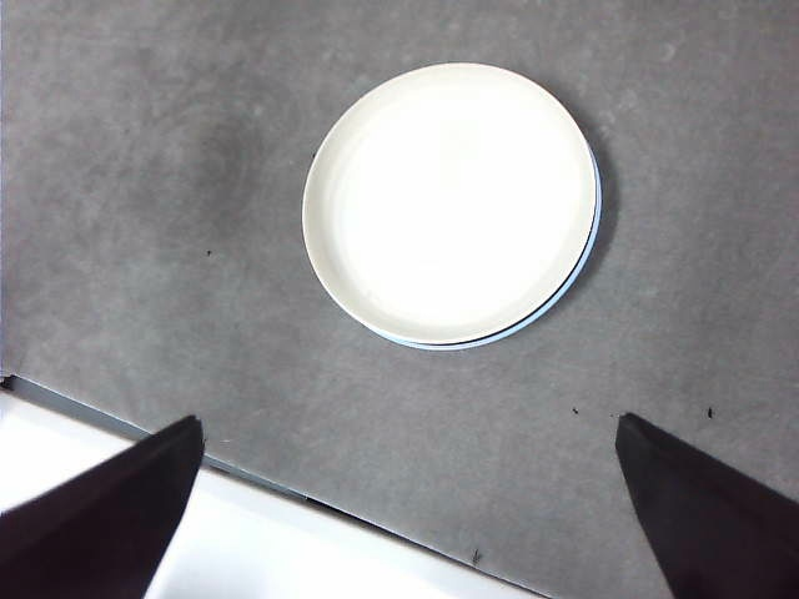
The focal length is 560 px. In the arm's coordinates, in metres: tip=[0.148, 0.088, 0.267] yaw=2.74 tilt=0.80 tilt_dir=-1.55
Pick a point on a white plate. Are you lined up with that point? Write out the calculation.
White plate: pixel (451, 200)
Where the gripper would land if it went straight down: (566, 478)
Error right in the image ≈ -0.064 m
Error up in the image ≈ 0.193 m
Image right, in the arm's axes = (cos(yaw), sin(yaw)) = (cos(2.74), sin(2.74)) = (-0.920, 0.391)
Image up, in the arm's axes = (-sin(yaw), cos(yaw)) = (-0.391, -0.920)
Move = error right · image right + error up · image up = -0.064 · (-0.920, 0.391) + 0.193 · (-0.391, -0.920) = (-0.017, -0.203) m
New position = tip + move = (0.148, 0.088) + (-0.017, -0.203) = (0.131, -0.115) m
Distance to move = √((-0.017)² + (-0.203)²) = 0.204 m
Lined up (within 0.02 m)? 0.204 ≥ 0.02, so no
